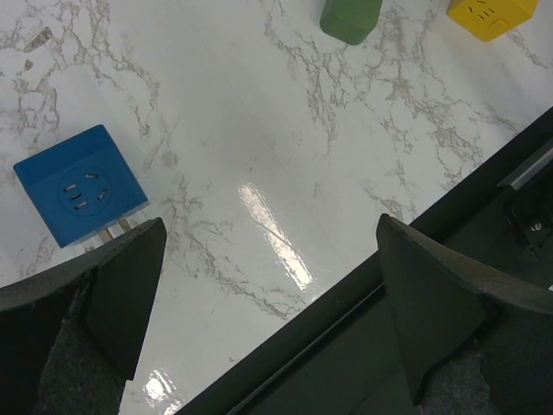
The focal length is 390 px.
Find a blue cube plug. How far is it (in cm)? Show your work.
Pixel: (81, 185)
Edges: (36, 208), (124, 160)
Size in pixels = sqrt((124 - 36)^2 + (208 - 160)^2) = 100 px
Real size: about 5.8 cm
Depth = focal length * real size / size in pixels = 390 * 5.8 / 100 = 22.6 cm
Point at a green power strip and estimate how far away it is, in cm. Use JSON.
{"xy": [350, 16], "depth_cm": 34.4}
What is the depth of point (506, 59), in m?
0.430
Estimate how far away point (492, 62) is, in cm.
42.4
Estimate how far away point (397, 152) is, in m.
0.375
